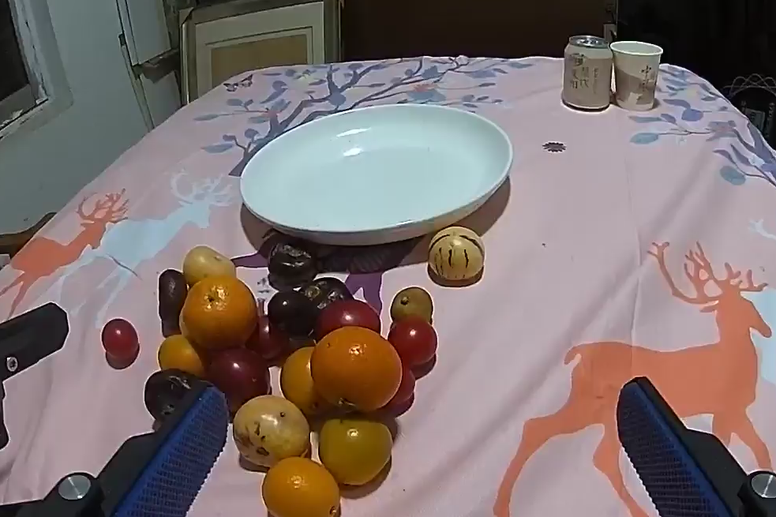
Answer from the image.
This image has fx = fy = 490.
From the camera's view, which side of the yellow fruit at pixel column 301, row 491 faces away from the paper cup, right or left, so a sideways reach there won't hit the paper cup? Left
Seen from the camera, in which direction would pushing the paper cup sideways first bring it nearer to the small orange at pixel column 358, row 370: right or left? Left
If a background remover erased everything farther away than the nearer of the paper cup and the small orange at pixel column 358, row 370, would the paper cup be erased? Yes
